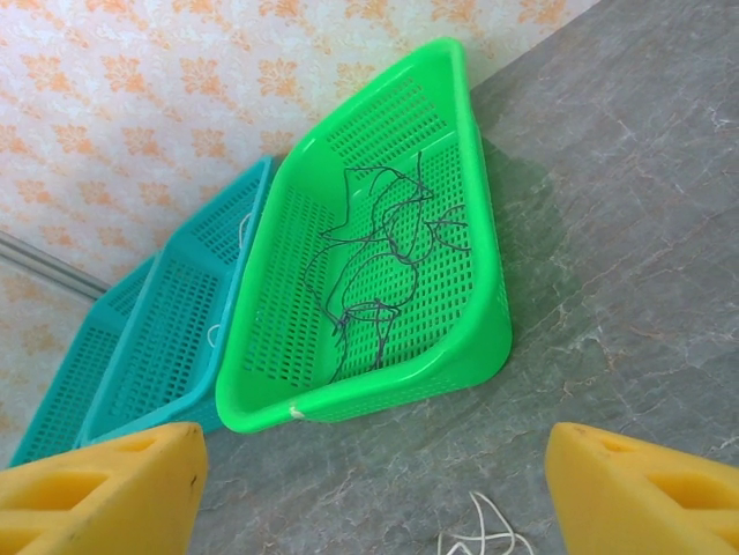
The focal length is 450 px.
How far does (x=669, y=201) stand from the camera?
1.000 ft

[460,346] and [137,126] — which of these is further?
[137,126]

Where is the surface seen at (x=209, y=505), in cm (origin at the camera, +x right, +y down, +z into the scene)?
(-17.1, 24.1, 46.6)

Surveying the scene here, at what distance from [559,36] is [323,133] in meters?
0.28

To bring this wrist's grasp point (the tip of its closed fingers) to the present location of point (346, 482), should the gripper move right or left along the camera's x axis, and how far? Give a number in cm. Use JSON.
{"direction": "left", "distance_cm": 2.2}

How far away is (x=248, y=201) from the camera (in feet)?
2.12

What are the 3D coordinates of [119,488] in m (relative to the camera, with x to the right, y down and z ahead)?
(-0.037, 0.031, 0.065)

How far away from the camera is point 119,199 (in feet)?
2.28

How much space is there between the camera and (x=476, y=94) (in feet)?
1.75

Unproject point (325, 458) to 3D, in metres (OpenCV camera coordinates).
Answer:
(-0.043, 0.161, 0.393)

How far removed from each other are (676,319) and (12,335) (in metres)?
0.90

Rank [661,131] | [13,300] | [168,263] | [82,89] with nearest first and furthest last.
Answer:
[661,131] < [82,89] < [168,263] < [13,300]

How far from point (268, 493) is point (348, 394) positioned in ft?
0.69

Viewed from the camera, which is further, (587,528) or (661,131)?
(661,131)

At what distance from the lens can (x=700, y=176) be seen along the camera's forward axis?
0.982ft

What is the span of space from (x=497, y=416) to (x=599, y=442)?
242mm

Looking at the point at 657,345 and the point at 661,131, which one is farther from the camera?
the point at 661,131

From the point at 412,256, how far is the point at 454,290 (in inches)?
2.97

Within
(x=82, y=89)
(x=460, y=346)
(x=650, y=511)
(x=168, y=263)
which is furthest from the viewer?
(x=168, y=263)

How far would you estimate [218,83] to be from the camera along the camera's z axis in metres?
0.55

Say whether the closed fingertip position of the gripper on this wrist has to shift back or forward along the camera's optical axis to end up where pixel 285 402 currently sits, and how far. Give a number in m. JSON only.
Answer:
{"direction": "forward", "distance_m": 0.211}

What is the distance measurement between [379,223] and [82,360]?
1.999 ft

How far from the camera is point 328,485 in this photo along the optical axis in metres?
0.38

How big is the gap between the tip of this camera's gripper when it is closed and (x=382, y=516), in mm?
272

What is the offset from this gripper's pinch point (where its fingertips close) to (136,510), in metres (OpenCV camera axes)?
(-0.037, 0.001, -0.024)

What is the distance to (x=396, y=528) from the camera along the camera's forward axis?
0.31 meters

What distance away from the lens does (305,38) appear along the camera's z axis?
510mm
